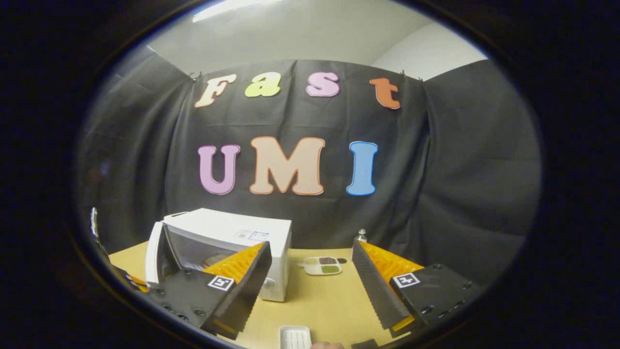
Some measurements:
Q: Find a compartment tray and give the pixel.
A: [322, 266]
Q: distance from camera to the surface at [262, 165] in centimeters?
A: 75.0 cm
Q: Along the viewing direction, how far away is the surface at [344, 157] in centimeters?
A: 78.2 cm
